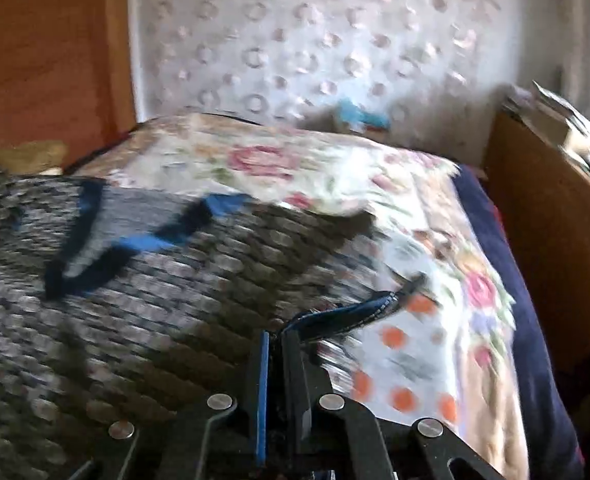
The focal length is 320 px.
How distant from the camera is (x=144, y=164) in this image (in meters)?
0.99

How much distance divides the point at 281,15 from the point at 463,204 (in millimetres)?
1488

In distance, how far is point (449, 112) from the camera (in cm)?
176.4

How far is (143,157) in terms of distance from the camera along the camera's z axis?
101.6cm

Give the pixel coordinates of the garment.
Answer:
(70, 320)

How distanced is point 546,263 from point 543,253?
0.182 ft

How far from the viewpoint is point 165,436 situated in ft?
0.20

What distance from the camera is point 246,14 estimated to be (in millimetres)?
1584

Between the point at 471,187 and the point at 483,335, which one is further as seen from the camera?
the point at 471,187

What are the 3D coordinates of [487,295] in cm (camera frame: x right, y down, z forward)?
(45.4, 12.2, 64.6)

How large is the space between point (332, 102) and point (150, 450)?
6.757 ft

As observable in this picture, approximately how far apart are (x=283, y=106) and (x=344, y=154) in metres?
0.94

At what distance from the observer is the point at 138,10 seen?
5.171 ft

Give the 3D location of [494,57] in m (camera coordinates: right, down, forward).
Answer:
(1.265, -1.156, 1.486)

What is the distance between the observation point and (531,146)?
1313mm

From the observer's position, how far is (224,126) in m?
1.32

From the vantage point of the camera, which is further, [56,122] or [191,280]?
[56,122]

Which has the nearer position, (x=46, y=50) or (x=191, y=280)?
(x=191, y=280)
